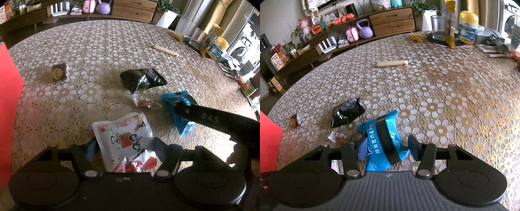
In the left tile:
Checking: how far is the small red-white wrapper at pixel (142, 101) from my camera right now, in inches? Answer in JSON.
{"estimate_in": 7.7}
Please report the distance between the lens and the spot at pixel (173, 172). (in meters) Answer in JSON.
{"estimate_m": 0.060}
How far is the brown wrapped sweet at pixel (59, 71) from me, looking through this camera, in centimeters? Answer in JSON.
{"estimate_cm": 18.1}
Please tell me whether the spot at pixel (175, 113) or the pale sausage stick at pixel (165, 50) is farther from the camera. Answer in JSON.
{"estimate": "pale sausage stick at pixel (165, 50)"}
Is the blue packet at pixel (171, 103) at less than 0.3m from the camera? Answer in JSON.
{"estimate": true}
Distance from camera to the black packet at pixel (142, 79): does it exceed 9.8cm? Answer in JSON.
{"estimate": true}
